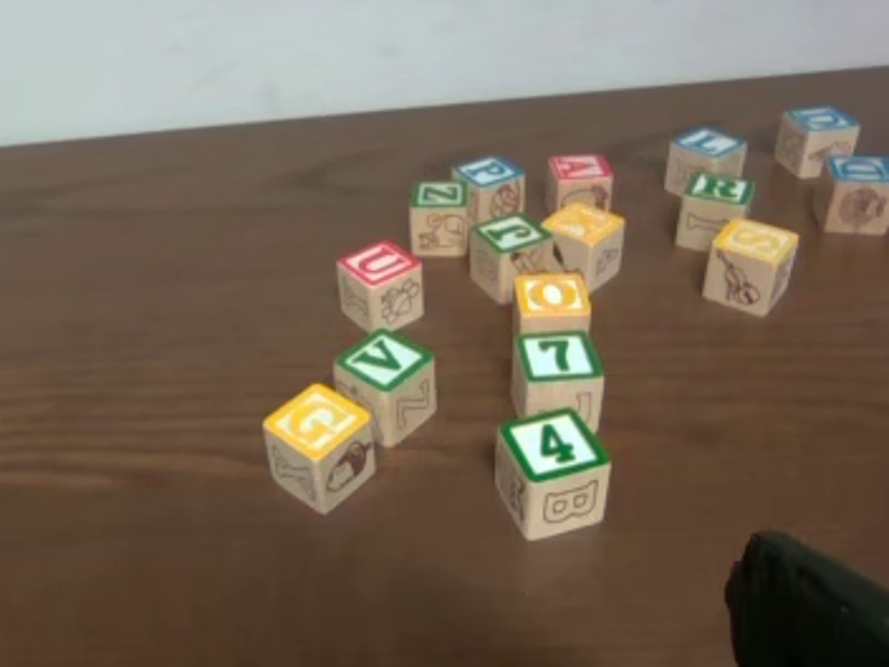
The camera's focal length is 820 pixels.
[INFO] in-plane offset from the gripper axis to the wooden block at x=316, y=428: Left 0.5 cm, down 10.6 cm.
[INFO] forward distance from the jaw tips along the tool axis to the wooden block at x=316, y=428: 17.7 cm.
